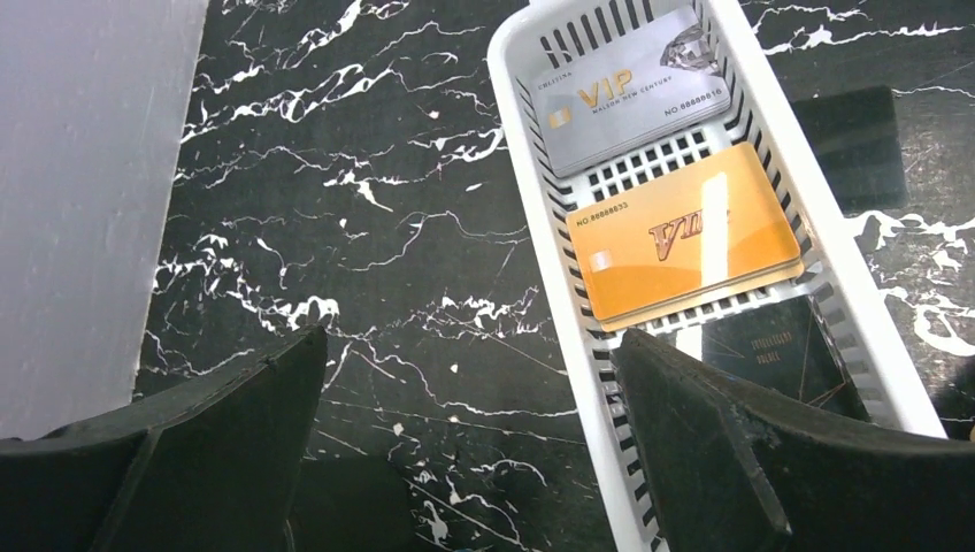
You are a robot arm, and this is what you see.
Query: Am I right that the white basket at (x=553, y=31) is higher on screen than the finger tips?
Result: yes
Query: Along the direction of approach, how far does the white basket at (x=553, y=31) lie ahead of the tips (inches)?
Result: 6.9 inches
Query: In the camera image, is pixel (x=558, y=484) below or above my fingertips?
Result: below
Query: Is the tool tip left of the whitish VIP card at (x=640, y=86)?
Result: yes
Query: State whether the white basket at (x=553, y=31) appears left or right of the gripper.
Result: right
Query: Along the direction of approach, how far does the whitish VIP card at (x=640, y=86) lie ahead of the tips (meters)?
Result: 0.144 meters
